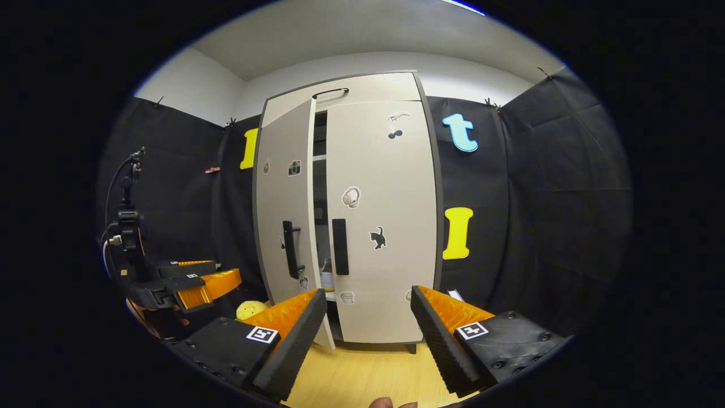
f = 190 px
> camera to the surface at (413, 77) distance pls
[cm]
41.4 centimeters
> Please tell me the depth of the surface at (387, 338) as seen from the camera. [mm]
436 millimeters
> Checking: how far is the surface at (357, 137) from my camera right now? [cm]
43.9 centimeters
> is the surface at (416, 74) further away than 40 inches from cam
no
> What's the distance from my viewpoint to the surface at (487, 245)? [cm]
91.0 centimeters
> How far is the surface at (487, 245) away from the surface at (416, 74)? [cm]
106.9 centimeters
